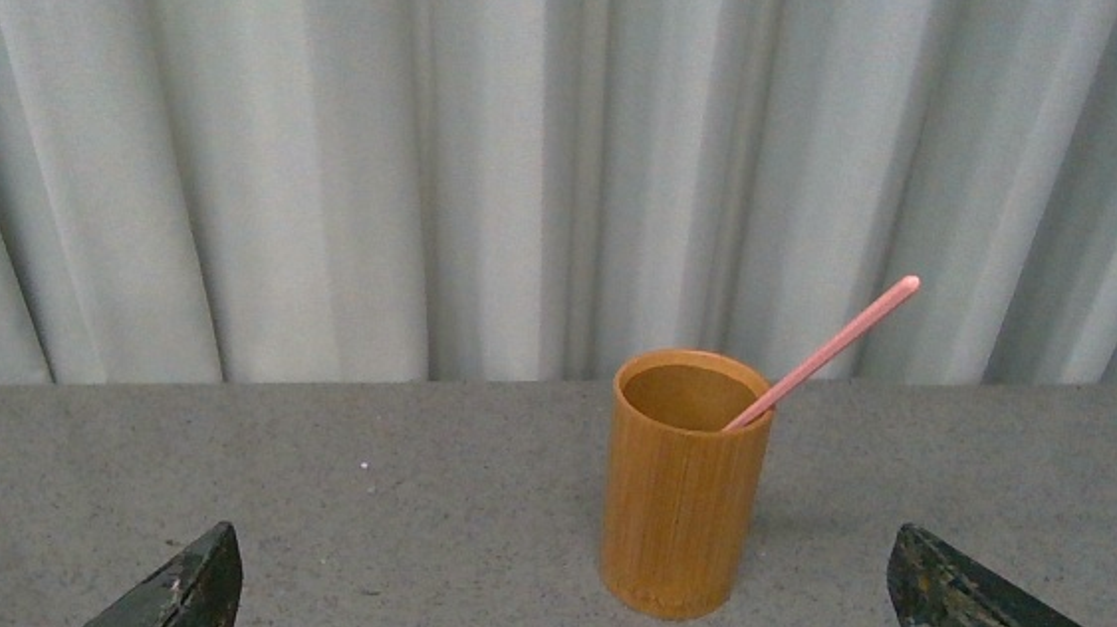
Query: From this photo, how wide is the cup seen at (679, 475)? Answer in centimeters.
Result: 7.6 cm
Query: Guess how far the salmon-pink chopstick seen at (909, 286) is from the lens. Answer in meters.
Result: 0.326 m
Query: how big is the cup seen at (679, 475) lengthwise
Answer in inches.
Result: 5.8 in
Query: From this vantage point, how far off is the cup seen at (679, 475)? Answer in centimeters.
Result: 38.6 cm
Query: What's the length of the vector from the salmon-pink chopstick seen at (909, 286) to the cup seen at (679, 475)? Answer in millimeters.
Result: 133 mm
